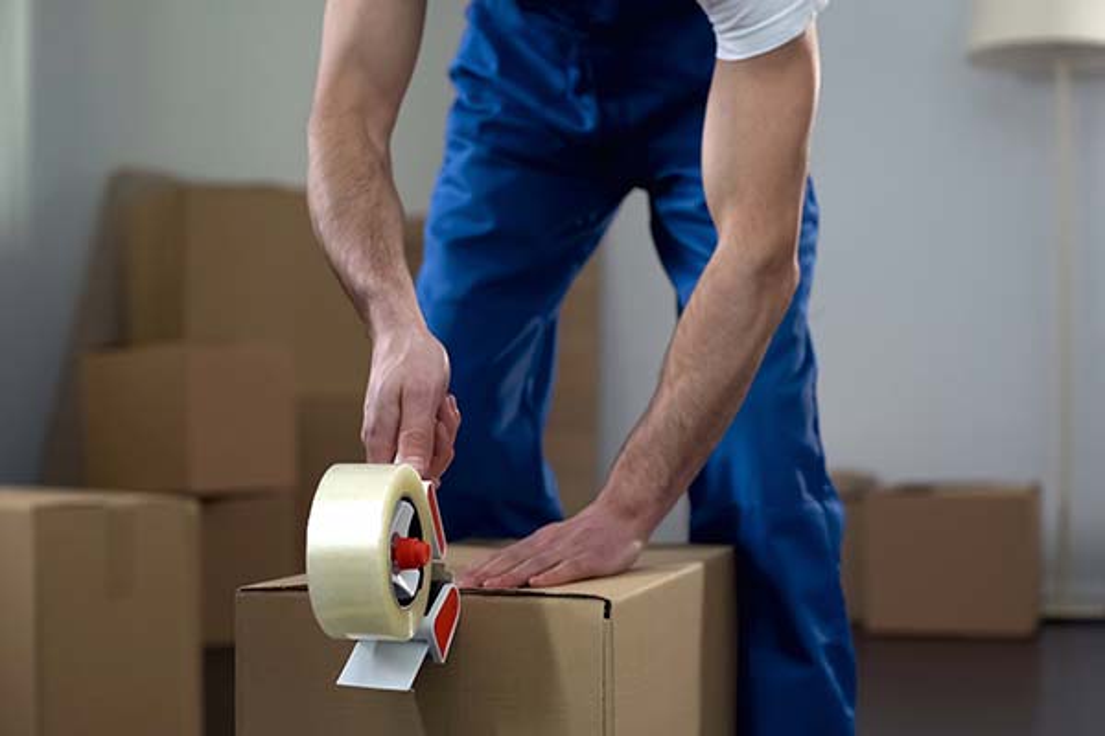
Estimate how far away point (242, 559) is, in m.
3.342
